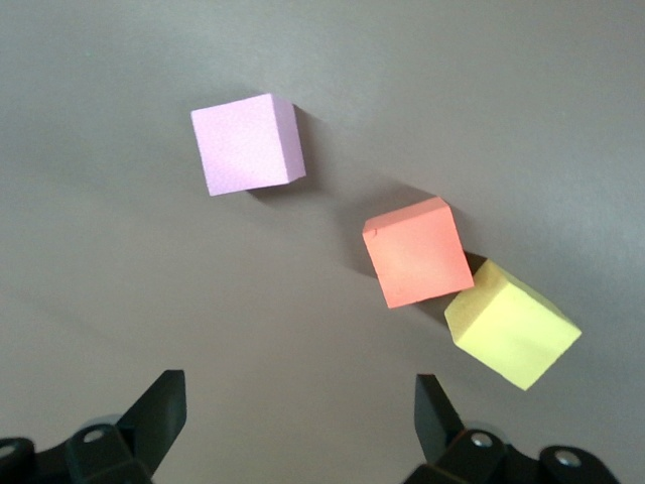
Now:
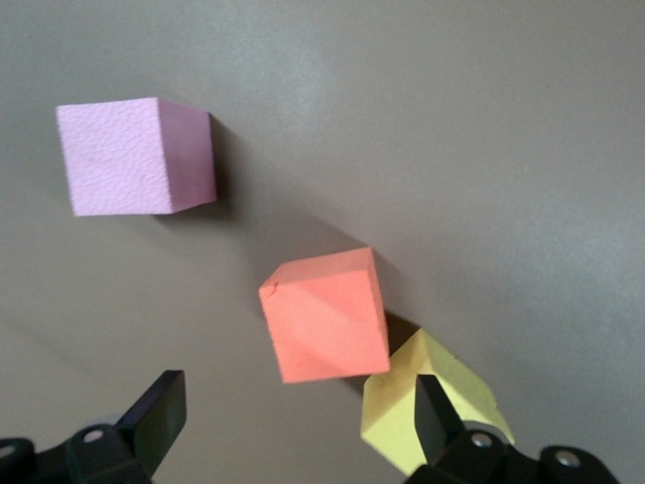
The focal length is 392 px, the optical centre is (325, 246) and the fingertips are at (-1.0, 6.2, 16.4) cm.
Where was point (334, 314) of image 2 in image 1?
[425, 246]
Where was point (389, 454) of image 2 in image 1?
[481, 356]
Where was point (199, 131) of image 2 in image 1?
[291, 119]
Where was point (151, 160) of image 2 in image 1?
[269, 143]
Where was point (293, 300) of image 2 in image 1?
[390, 241]
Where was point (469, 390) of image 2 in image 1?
[537, 299]
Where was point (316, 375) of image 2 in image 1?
[416, 297]
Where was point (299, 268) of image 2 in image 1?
[387, 218]
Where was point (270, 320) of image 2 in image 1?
[373, 258]
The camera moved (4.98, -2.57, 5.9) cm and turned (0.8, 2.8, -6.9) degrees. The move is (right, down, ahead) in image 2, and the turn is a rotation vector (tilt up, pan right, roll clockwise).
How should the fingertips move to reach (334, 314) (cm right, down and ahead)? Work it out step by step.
Same point in image 1: (425, 246)
Lens distortion: small
Corrected for the turn = (425, 246) rotated by (-0.8, -2.8, 6.9) degrees = (404, 262)
Parallax in x = 404 - 334 = 70 px
Pixels from centre = 404 - 325 = 79 px
Depth = (focal length * move right - pixels from centre * move ahead) / parallax = (392 * 4.98 - 79 * 5.9) / 70 = (1952.16 - 466.1) / 70 = 1486.06 / 70 = 21.2 cm
Right of the camera = (x - centre x) * depth / focal length = (334 - 325) * 21.2 / 392 = 0.5 cm
Down from the camera = (y - centre y) * depth / focal length = (314 - 246) * 21.2 / 392 = 3.7 cm
From the fingertips = (right, down, depth) - fingertips = (0.5, 3.7, 21.2) - (-1.0, 6.2, 16.4) = (1.5, -2.5, 4.8) cm
Between the fingers? no
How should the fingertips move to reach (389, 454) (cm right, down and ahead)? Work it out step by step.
Same point in image 1: (481, 356)
Lens distortion: small
Corrected for the turn = (481, 356) rotated by (-0.8, -2.8, 6.9) degrees = (446, 377)
Parallax in y = 377 - 454 = -77 px
Pixels from centre = 377 - 246 = 131 px
Depth = (focal length * move down - pixels from centre * move ahead) / parallax = (392 * (-2.57) - 131 * 5.9) / (-77) = (-1007.44 - 772.9) / (-77) = -1780.34 / (-77) = 23.1 cm
Right of the camera = (x - centre x) * depth / focal length = (389 - 325) * 23.1 / 392 = 3.8 cm
Down from the camera = (y - centre y) * depth / focal length = (454 - 246) * 23.1 / 392 = 12.3 cm
From the fingertips = (right, down, depth) - fingertips = (3.8, 12.3, 23.1) - (-1.0, 6.2, 16.4) = (4.8, 6.1, 6.7) cm
Between the fingers? no
